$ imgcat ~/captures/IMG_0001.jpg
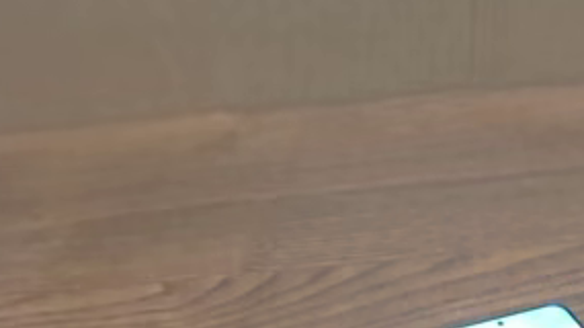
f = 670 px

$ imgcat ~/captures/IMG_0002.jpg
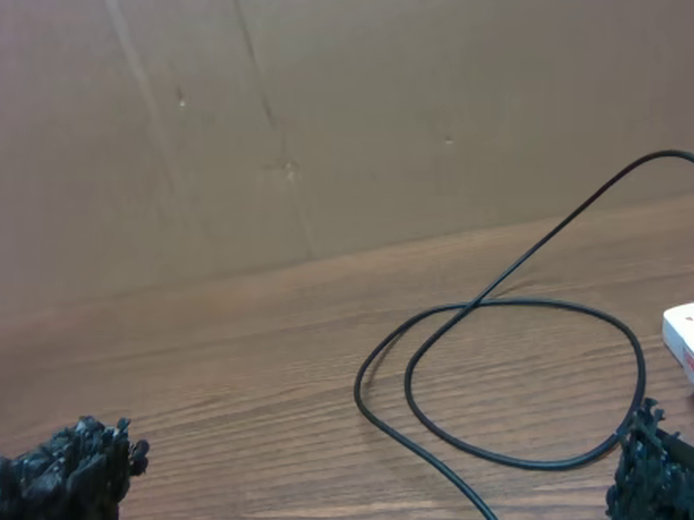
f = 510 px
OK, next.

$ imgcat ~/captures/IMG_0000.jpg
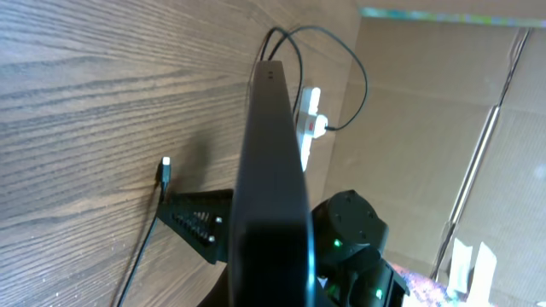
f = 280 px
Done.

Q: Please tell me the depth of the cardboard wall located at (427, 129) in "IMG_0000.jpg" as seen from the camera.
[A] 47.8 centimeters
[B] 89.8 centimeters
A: B
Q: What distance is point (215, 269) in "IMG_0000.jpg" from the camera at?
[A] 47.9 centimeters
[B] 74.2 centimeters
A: A
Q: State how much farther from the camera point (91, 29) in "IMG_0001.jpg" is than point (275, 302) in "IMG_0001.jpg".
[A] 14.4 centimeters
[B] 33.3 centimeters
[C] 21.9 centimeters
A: C
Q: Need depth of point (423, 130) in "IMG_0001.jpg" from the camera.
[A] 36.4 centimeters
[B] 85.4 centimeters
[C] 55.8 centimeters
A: C
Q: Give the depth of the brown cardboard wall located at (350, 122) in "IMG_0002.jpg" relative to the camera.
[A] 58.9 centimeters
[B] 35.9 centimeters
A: A
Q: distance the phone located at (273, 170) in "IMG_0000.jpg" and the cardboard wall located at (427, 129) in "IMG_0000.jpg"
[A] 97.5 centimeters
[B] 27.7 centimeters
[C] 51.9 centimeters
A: A
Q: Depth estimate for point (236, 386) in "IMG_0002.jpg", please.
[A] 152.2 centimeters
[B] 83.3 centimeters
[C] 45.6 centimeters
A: C
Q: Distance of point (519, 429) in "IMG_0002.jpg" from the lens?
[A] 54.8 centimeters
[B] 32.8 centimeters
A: B
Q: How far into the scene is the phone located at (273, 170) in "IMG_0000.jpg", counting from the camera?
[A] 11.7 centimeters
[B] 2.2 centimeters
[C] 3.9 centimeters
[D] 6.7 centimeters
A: D
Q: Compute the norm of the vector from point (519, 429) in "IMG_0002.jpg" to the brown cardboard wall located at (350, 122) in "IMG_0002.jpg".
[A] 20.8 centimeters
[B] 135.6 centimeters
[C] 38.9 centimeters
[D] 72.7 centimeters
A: C
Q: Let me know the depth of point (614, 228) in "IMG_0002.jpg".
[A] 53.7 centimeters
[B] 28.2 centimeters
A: A
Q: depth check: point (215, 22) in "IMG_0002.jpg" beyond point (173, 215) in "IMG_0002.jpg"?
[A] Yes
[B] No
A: B
